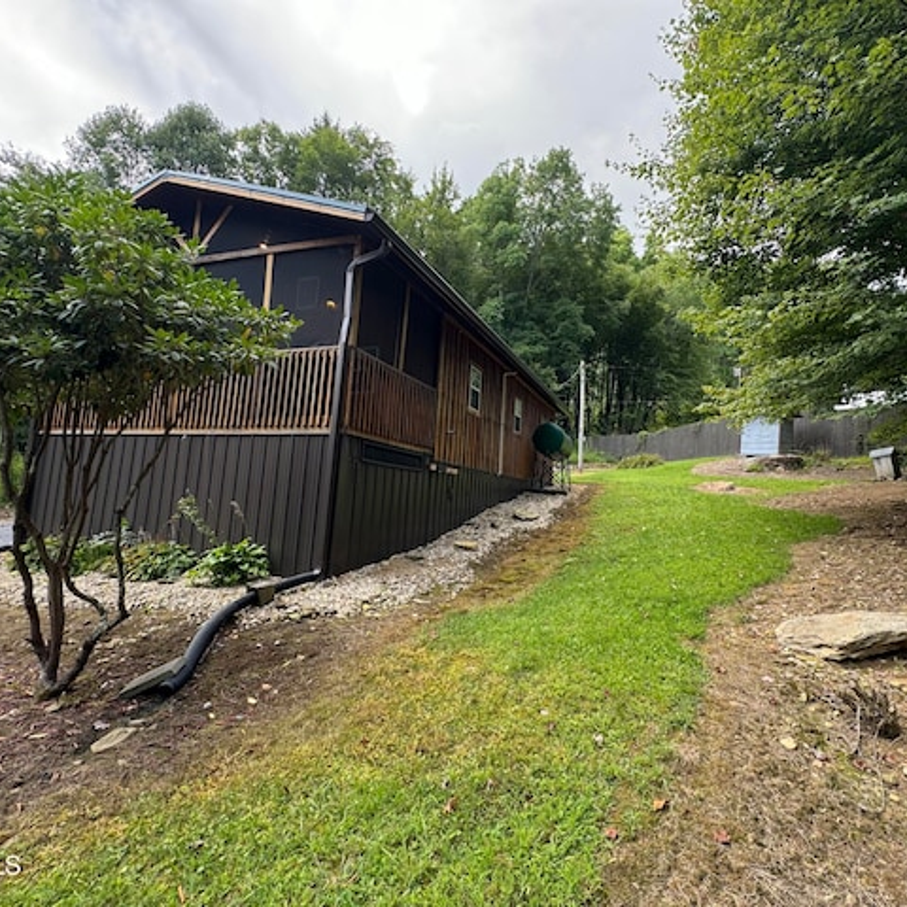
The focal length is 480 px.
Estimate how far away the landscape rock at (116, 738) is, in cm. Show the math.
Opposite edges: (92, 752), (132, 727)
Actual span ~ 27.7 cm
Apparent span = sqrt((132 - 92)**2 + (752 - 727)**2) = 47 px
Distance from the camera = focal length * actual span / apparent span = 480 * 27.7 / 47 = 282.9 cm
